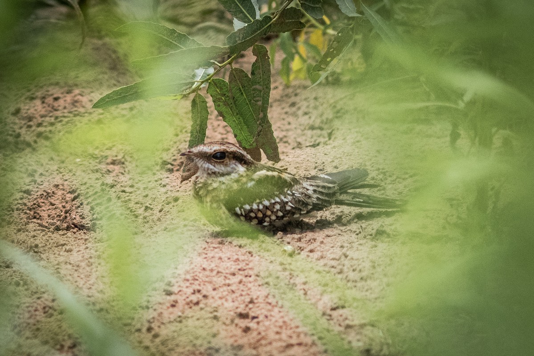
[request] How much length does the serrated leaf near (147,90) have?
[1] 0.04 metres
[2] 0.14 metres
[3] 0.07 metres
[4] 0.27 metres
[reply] 3
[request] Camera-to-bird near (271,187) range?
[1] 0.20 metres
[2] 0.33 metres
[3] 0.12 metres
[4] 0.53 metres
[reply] 4
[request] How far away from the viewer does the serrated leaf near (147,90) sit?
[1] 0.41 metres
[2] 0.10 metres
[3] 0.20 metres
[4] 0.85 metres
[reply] 1
